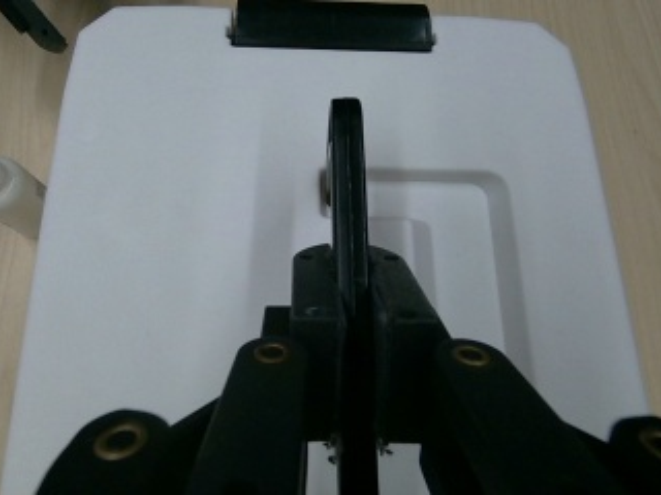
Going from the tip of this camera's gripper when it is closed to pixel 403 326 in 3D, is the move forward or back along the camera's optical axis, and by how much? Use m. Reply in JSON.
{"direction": "back", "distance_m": 0.038}

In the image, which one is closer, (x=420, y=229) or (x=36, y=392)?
(x=36, y=392)

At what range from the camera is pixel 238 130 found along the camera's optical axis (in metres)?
0.145

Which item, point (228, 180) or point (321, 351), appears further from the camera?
point (228, 180)

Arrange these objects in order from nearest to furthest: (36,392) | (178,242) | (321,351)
1. (321,351)
2. (36,392)
3. (178,242)

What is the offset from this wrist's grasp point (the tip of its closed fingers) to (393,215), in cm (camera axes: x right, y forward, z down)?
(1.9, 3.2, -1.7)

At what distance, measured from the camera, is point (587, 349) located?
0.137 metres

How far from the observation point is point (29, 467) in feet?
0.290

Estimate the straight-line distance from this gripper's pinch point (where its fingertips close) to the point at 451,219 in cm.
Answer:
5.3

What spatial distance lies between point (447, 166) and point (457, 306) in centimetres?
4.5

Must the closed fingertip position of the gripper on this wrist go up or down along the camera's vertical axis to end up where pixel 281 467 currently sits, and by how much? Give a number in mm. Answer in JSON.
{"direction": "down", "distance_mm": 18}

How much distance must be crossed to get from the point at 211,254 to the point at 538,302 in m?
0.097

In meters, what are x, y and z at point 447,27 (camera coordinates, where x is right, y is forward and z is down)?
(0.042, 0.165, -0.080)

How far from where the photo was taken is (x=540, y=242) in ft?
0.473

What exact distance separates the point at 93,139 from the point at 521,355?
0.483 ft

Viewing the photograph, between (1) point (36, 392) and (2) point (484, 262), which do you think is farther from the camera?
(2) point (484, 262)

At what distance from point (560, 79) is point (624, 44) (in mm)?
259

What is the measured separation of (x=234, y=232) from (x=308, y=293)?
52 millimetres

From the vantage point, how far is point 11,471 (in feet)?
0.288

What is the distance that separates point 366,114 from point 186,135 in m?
0.059

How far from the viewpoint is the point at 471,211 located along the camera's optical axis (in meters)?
0.149

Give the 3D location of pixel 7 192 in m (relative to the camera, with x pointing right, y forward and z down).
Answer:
(-0.164, 0.216, -0.028)

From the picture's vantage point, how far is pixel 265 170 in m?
0.137

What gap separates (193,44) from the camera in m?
0.151

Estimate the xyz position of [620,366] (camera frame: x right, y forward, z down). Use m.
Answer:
(0.084, 0.136, 0.035)

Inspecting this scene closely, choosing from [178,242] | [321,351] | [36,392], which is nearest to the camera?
[321,351]

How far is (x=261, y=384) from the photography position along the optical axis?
6.3cm
